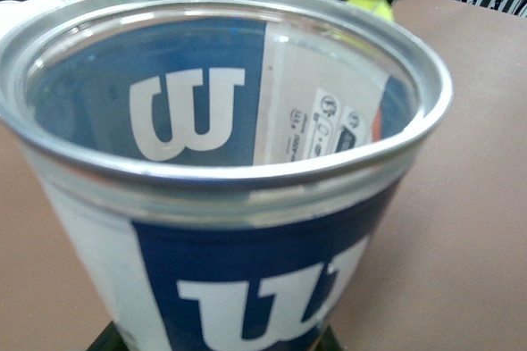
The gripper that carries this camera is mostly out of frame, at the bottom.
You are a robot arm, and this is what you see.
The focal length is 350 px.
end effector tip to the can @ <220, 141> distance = 93 millimetres
